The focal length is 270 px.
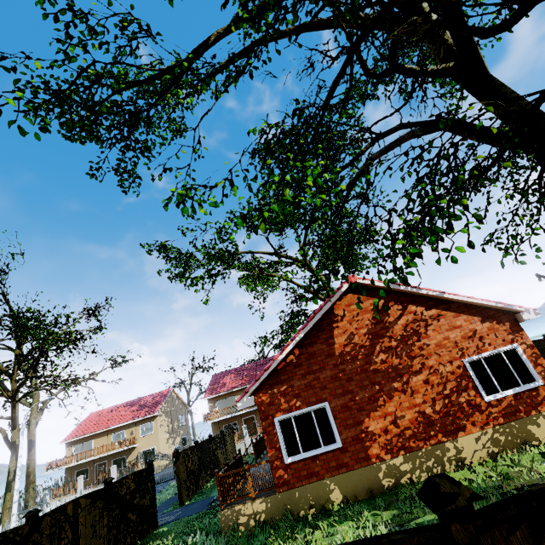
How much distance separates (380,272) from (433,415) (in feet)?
23.0

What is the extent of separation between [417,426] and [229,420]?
31693 millimetres

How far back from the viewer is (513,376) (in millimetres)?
9297

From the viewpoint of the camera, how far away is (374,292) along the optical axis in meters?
11.1

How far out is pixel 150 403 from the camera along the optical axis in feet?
130

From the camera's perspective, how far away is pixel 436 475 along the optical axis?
1.95m

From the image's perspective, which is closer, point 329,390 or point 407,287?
point 329,390

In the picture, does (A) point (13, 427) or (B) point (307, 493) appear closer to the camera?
(B) point (307, 493)

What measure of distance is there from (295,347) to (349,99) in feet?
45.0

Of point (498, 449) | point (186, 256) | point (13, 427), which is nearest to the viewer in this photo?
point (498, 449)

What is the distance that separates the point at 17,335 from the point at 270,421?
27996 mm

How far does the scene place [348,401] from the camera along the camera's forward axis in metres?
9.63

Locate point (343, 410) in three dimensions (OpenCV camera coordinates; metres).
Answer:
(2.49, 4.82, 9.55)

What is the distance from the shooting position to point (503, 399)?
9055 millimetres

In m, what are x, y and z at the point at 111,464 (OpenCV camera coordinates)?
(-20.87, 24.84, 35.25)

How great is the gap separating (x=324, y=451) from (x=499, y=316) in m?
8.04

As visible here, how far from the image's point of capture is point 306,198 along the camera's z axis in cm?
727

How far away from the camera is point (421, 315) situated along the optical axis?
34.3ft

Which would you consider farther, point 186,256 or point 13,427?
point 186,256

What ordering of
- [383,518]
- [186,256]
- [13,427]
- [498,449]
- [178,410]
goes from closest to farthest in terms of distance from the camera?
[383,518] < [498,449] < [13,427] < [186,256] < [178,410]

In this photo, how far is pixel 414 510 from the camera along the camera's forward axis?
661 centimetres

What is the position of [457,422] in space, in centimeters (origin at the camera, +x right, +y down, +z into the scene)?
(610, 495, 897)

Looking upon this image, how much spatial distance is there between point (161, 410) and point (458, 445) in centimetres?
3917
